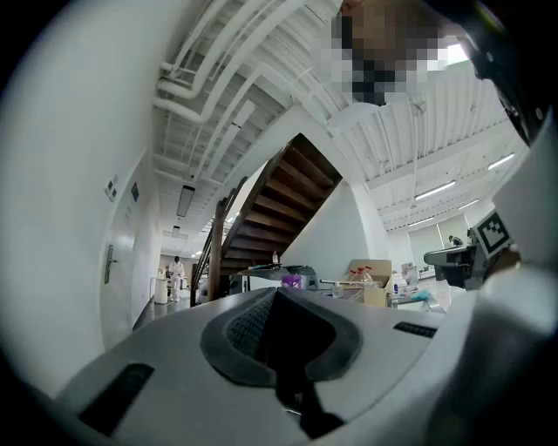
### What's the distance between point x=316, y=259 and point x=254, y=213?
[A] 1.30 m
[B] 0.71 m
A

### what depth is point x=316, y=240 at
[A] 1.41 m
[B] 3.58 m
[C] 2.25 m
C

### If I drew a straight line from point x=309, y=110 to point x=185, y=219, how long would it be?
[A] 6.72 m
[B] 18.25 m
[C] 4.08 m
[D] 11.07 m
C

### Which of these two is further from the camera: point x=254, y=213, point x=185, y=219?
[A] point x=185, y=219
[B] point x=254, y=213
A

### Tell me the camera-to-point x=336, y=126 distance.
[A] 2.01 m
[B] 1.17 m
B

